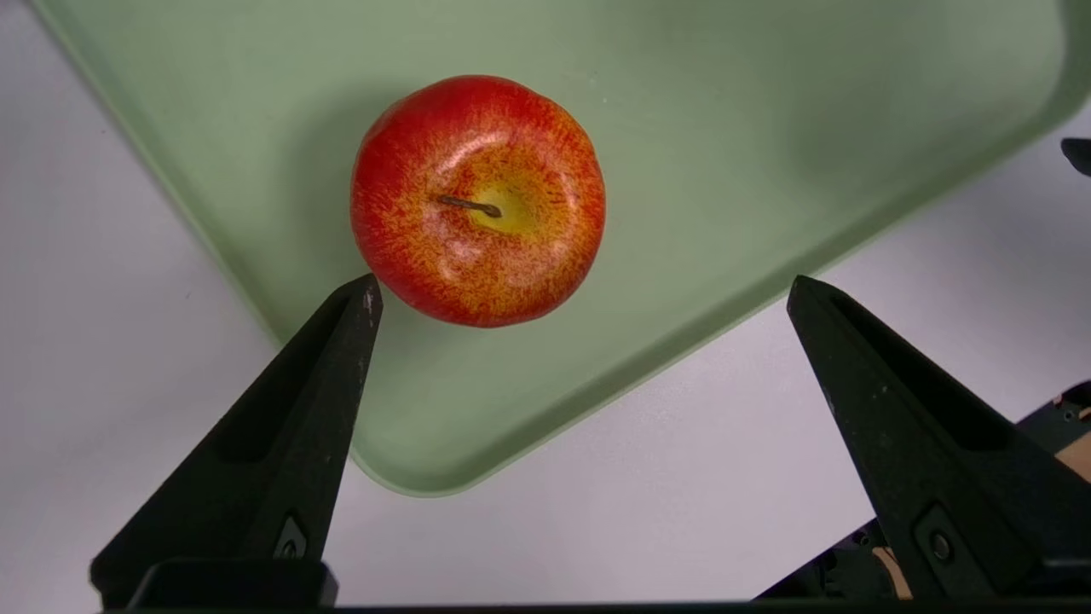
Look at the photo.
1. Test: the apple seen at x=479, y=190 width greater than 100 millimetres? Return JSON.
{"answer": false}
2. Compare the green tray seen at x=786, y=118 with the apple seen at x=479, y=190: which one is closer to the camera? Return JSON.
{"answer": "apple"}
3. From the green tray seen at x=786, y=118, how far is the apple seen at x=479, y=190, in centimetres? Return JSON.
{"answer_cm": 15.5}
